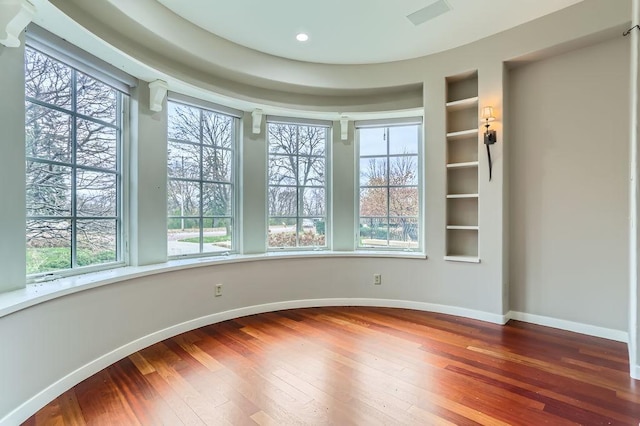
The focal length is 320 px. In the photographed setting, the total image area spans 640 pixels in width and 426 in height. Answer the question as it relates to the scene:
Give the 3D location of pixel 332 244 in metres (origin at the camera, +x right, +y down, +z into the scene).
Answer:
(0.16, 0.41, 4.12)

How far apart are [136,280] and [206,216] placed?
1041mm

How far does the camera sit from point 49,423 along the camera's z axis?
174 centimetres

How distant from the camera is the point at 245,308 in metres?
3.53

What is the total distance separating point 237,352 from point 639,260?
296 cm

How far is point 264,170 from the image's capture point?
151 inches

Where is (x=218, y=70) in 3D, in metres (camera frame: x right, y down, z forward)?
(-1.03, -1.44, 3.23)

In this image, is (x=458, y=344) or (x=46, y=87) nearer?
(x=46, y=87)

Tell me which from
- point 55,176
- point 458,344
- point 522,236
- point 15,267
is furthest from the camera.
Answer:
point 522,236

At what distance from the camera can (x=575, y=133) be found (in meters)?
3.00

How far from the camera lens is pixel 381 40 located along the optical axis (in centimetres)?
321

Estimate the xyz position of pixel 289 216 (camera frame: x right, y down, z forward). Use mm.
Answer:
(-385, 44, 4039)

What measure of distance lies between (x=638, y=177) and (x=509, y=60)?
1.67 m

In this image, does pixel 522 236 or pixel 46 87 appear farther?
pixel 522 236

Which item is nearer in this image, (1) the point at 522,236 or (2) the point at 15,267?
(2) the point at 15,267

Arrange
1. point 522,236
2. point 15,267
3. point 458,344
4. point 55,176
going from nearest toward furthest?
point 15,267 → point 55,176 → point 458,344 → point 522,236

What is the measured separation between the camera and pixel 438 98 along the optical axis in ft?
11.8

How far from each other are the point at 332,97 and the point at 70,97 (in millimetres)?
2640

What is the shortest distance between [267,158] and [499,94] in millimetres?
2604

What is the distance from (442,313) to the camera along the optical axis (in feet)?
11.8

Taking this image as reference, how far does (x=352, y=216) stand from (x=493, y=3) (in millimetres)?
2518

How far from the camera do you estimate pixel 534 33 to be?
3.00 meters

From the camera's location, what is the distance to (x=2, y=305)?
5.49 feet
